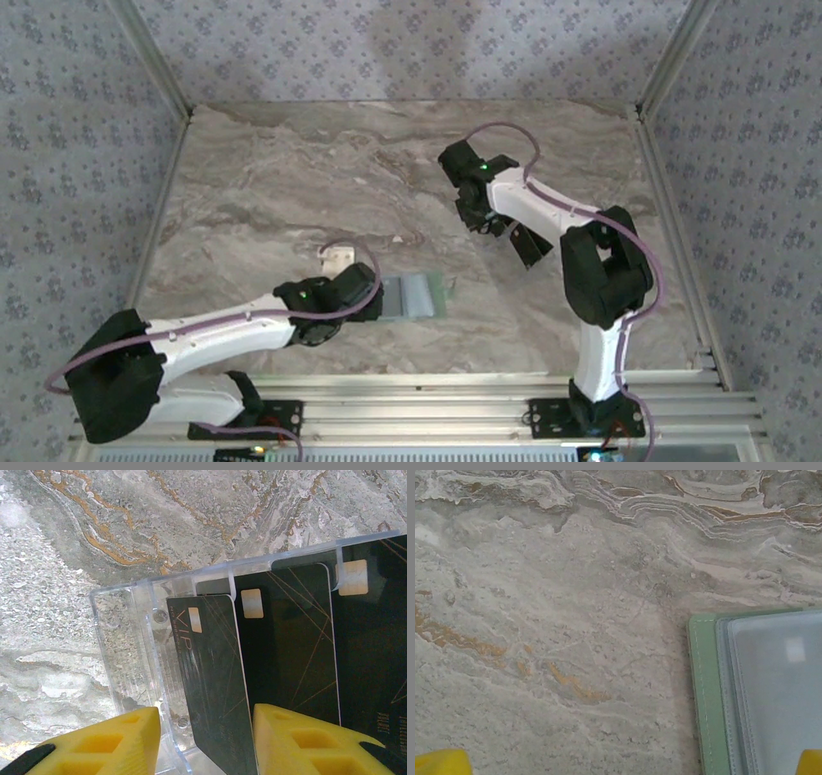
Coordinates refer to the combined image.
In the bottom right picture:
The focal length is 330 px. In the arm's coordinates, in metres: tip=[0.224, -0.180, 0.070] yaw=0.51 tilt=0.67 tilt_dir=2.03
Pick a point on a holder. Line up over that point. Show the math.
Holder: at (799, 712)
Going straight down, the gripper lands at: (628, 750)
Gap right in the picture: about 0.074 m
Gap up in the picture: about 0.016 m
Picture right, in the arm's axes = (cos(yaw), sin(yaw)) = (cos(0.51), sin(0.51)) = (0.873, 0.488)
Picture up, in the arm's axes = (-sin(yaw), cos(yaw)) = (-0.488, 0.873)
Move = gap right * picture right + gap up * picture up = 0.074 * (0.873, 0.488) + 0.016 * (-0.488, 0.873) = (0.057, 0.050) m
Target = tip + move = (0.224, -0.180) + (0.057, 0.050) = (0.281, -0.130) m
Distance to move = sqrt(0.057^2 + 0.050^2) = 0.076 m
Lined up before moving (within 0.02 m)? 0.076 >= 0.02, so no
